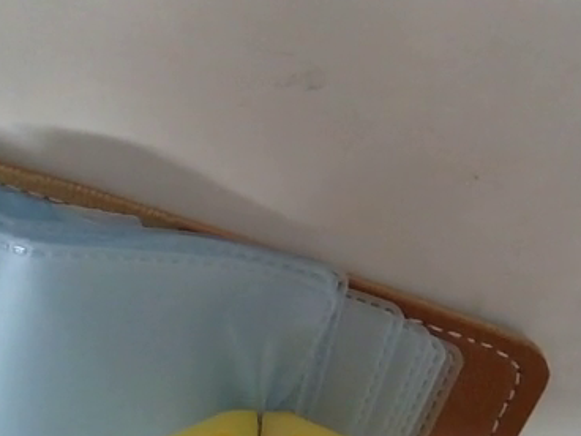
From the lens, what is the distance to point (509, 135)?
0.085m

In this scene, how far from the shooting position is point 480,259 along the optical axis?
9.0 cm

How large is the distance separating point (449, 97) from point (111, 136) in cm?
4.6

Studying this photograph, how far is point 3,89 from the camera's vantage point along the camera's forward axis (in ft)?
0.272

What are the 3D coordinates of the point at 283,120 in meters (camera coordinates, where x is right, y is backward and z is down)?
(-0.001, -0.085, -0.013)

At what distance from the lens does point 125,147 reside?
0.281 feet

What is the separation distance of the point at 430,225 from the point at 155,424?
4.8 cm

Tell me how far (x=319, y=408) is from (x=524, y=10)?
0.061m

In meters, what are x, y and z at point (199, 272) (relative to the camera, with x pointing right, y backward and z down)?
(-0.012, -0.082, 0.007)

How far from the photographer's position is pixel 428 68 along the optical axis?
8.3 cm

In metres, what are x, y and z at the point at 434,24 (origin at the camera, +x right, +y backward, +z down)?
(0.019, -0.081, -0.025)

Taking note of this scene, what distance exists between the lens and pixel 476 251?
0.090m

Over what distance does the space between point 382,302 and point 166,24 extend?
4.8 centimetres

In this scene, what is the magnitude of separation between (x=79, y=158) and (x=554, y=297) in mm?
71

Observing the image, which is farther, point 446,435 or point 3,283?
point 446,435

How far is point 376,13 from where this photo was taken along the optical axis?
0.265 ft

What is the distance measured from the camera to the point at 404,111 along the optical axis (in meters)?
0.084

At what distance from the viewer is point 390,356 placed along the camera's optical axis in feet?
0.298

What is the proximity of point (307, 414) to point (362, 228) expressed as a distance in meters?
0.029
